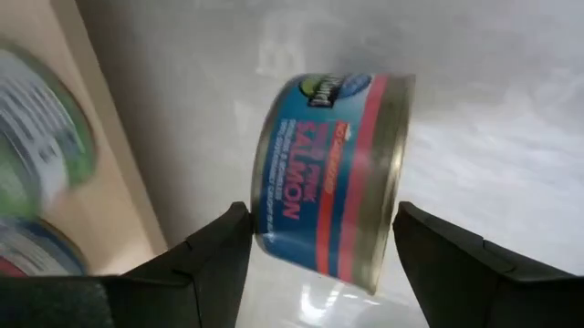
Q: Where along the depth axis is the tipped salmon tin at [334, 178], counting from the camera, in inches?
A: 3.4
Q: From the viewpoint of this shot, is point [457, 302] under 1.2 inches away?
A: No.
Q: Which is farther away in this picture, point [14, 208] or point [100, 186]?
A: point [100, 186]
